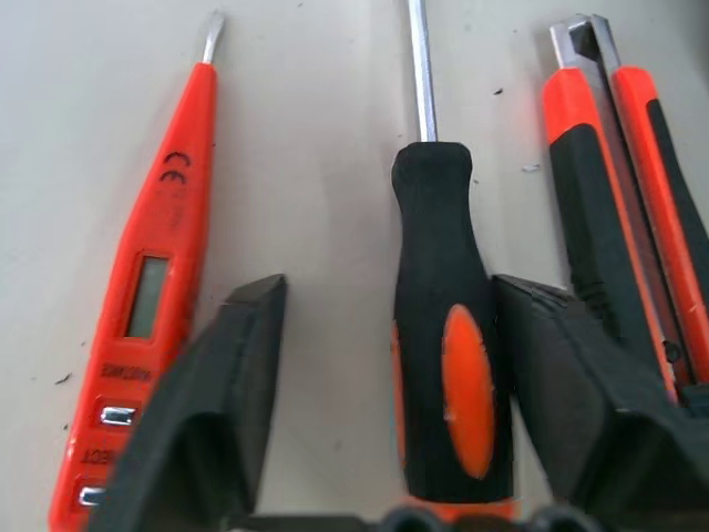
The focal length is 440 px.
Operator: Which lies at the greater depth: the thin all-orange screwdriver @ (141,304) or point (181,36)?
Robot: point (181,36)
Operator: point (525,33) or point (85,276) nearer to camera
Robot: point (85,276)
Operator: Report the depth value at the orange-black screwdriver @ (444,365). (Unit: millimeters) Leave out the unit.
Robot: 84
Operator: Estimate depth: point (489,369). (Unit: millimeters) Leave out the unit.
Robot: 84
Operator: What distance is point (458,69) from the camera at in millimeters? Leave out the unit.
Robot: 120
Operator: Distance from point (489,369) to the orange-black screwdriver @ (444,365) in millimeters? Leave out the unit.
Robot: 9
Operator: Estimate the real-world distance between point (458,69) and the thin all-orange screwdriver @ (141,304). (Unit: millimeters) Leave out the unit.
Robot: 100
